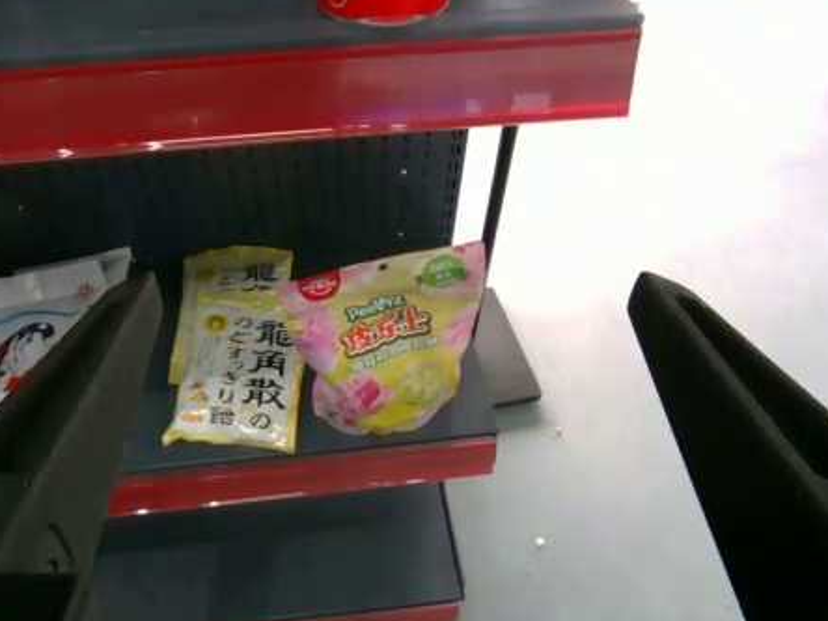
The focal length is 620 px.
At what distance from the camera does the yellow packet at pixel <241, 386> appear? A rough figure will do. about 64 centimeters
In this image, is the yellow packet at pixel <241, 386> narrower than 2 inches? no
